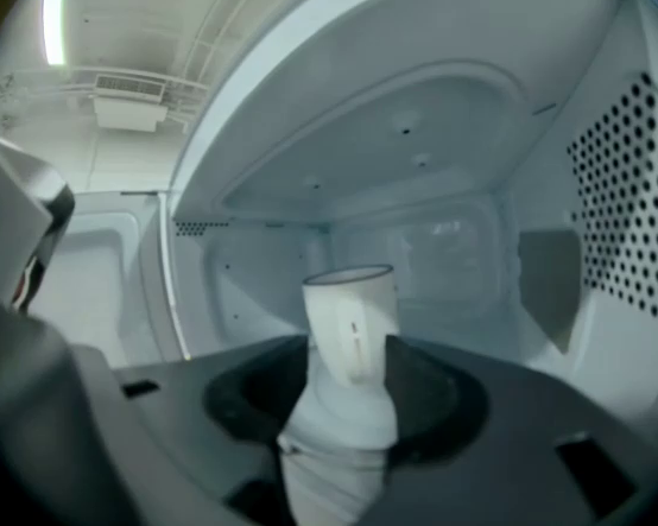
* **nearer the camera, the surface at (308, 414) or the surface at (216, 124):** the surface at (216, 124)
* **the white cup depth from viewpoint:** 11.0 cm
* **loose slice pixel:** no loose slice visible
